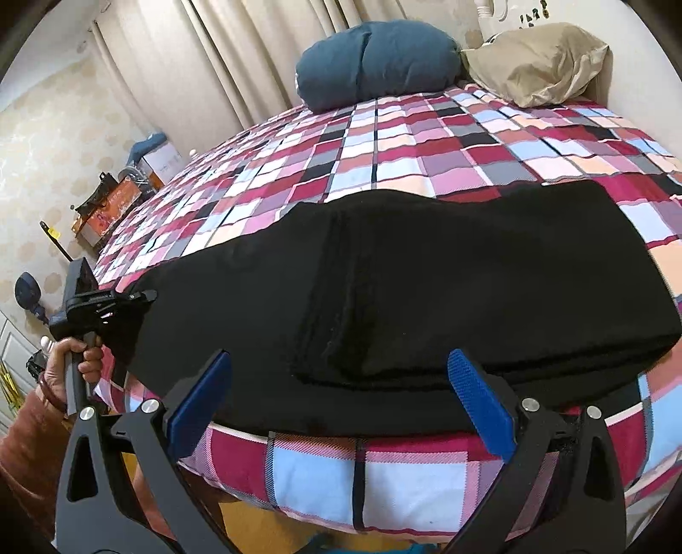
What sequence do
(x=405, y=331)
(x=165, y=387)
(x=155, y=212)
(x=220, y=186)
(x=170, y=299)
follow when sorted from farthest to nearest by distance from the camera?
(x=155, y=212), (x=220, y=186), (x=170, y=299), (x=165, y=387), (x=405, y=331)

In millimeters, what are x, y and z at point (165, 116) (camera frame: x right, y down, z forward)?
(-1318, -1190, 1368)

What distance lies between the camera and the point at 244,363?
0.183 meters

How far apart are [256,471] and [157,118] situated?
2.284m

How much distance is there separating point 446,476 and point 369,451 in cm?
4.8

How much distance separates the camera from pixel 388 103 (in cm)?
59.2

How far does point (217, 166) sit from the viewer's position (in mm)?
756

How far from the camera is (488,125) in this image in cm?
33.9

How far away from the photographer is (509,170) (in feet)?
0.790

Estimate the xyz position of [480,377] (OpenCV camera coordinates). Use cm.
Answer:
(5.1, 3.7, 8.1)

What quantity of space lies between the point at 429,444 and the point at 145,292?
366 mm

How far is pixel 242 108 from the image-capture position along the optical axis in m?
1.309

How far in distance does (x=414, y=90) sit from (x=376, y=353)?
0.737m

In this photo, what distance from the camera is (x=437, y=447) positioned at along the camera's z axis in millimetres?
115

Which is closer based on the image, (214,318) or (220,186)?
(214,318)

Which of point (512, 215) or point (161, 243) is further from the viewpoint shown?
point (161, 243)

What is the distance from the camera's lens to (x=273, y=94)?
4.112 feet

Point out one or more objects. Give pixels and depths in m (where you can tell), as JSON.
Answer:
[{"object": "pants", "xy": [426, 298]}, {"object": "bedspread", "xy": [405, 141], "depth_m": 0.385}]
